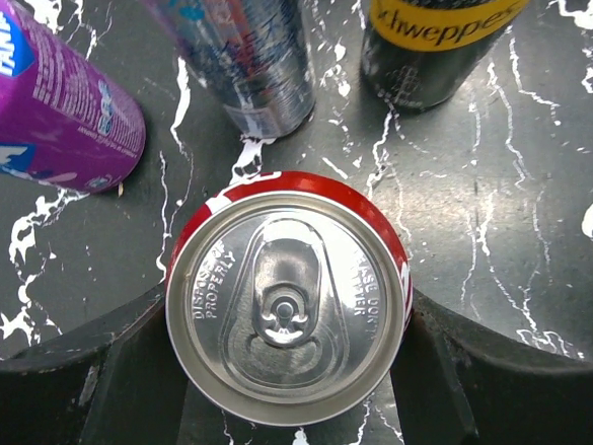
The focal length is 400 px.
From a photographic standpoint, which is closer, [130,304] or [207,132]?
[130,304]

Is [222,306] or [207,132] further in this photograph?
[207,132]

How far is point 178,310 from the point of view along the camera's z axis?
96 millimetres

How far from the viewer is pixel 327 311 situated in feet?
0.312

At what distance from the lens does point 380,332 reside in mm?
97

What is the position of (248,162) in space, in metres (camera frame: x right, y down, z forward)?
(-0.027, -0.033, 0.223)

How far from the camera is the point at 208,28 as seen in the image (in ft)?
0.379

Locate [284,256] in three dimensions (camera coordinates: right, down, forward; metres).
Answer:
(-0.003, 0.008, 0.094)

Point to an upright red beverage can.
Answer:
(287, 305)

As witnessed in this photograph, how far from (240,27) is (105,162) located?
115mm

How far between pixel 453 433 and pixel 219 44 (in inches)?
4.81

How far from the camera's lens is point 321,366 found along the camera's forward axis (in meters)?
0.096

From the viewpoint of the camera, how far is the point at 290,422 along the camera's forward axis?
98 mm

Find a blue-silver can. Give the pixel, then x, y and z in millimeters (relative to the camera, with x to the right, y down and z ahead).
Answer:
(247, 58), at (-16, -55, 135)

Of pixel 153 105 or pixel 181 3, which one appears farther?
pixel 153 105

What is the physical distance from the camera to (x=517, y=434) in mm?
60

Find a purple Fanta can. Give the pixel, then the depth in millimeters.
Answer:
(50, 97), 148 millimeters

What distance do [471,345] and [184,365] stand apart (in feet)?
0.219

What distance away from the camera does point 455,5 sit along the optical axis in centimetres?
12.5

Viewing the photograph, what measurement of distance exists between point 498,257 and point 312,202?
0.150 m
